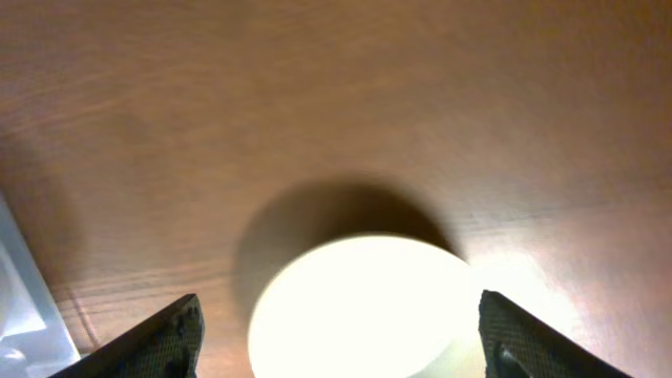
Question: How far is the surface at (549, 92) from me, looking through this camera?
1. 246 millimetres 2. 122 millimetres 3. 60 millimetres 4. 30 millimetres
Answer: 1. 246 millimetres

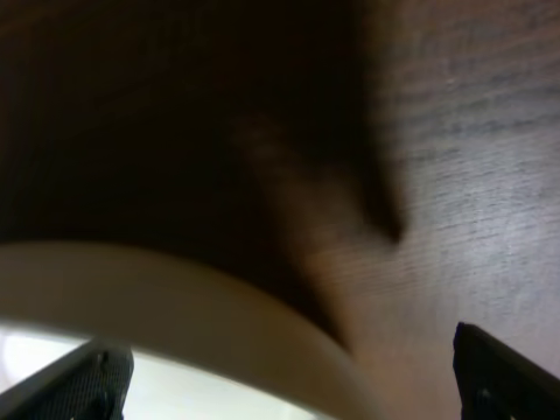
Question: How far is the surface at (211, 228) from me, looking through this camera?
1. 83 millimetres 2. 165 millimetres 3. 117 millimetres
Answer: 3. 117 millimetres

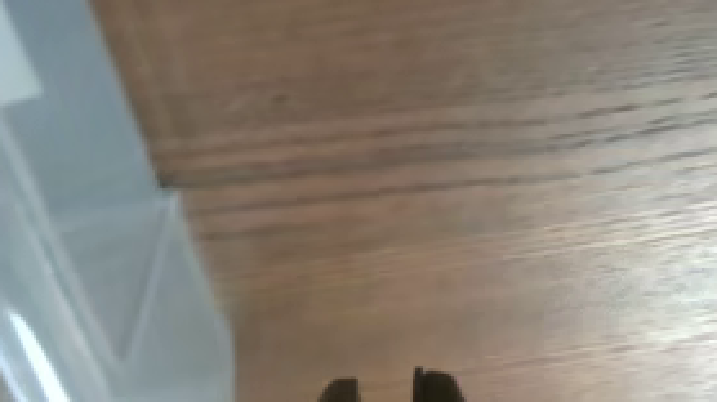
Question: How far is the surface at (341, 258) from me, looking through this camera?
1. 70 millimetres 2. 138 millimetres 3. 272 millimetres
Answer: 3. 272 millimetres

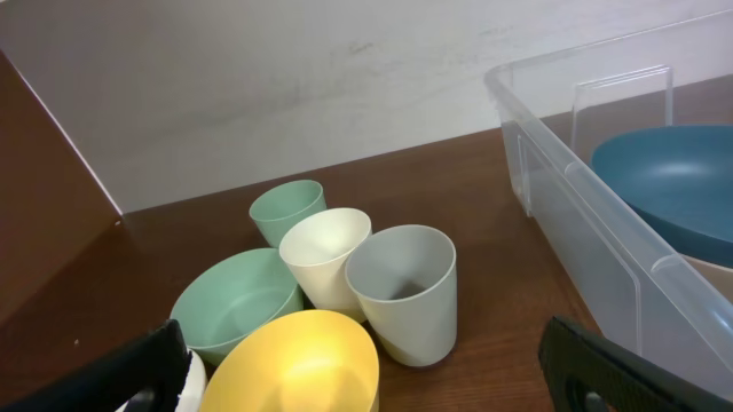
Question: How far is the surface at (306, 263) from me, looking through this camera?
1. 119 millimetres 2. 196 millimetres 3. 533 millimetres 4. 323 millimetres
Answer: 4. 323 millimetres

